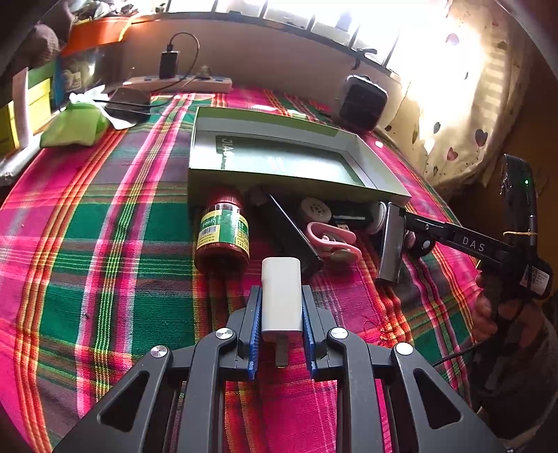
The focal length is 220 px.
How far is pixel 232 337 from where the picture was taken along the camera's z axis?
0.074 m

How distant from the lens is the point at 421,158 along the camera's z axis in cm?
55.7

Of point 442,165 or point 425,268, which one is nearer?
point 425,268

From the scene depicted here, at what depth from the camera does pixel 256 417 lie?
0.082 metres

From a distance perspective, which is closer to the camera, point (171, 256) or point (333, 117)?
point (171, 256)

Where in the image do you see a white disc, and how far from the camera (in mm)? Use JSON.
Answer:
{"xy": [316, 211], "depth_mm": 171}

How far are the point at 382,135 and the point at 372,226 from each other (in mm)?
500

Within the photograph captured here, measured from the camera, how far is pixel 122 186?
151mm

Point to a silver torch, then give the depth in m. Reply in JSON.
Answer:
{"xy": [392, 244], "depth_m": 0.170}

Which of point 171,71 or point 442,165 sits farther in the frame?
point 442,165

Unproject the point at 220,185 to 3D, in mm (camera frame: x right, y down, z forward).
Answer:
(-42, -37, 148)

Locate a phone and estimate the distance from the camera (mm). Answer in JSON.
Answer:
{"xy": [129, 105], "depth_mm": 207}

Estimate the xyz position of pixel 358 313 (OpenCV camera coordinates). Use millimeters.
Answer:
(59, 56, 143)

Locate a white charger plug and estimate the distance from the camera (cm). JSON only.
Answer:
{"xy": [281, 300], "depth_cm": 10.2}

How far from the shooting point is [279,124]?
26.1 cm

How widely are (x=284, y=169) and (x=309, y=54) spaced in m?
0.512

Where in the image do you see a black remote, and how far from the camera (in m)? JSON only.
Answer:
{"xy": [289, 233], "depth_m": 0.138}

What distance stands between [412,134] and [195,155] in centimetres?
71.3

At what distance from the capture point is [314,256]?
0.420 ft

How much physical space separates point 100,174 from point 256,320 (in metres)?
0.201

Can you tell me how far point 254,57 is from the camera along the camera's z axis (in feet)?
1.446

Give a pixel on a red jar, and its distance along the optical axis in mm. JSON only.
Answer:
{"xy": [223, 233], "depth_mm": 113}

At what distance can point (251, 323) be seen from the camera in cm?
8.4
